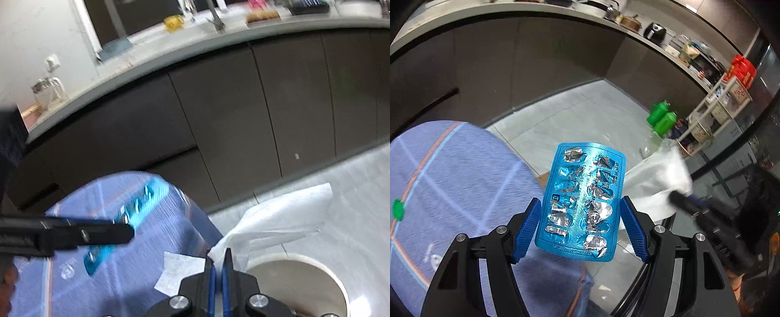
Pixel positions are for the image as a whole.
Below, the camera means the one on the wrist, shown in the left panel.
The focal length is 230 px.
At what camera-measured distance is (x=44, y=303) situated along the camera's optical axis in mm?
262

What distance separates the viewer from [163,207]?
1.170 feet

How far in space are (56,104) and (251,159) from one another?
3.745 ft

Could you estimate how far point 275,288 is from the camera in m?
0.331

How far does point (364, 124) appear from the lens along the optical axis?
3.276 ft

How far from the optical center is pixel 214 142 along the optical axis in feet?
3.198

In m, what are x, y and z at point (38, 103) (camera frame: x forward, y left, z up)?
(1.186, 0.978, 0.383)

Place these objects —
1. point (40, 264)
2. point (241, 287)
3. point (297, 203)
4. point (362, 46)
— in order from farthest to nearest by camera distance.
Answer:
point (362, 46), point (40, 264), point (297, 203), point (241, 287)

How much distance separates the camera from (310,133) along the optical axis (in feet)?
3.280

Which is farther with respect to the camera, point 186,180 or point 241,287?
point 186,180

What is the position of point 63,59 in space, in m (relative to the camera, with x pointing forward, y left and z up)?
(1.230, 0.849, 0.671)

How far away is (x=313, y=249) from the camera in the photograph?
0.748 m

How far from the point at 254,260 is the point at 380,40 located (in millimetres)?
1264

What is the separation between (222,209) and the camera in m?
1.128

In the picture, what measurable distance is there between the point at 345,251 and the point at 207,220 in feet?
2.056

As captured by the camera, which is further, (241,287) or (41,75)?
(41,75)

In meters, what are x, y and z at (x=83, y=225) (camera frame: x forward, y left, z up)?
(0.143, 0.079, -0.043)

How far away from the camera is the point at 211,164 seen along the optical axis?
101.9 cm

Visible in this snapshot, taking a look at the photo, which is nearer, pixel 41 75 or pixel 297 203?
pixel 297 203

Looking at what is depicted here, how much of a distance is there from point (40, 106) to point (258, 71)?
125.2cm

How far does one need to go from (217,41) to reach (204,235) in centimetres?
70.4

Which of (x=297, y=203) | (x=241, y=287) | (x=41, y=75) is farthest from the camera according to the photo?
(x=41, y=75)

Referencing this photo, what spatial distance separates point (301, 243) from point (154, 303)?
0.774 meters
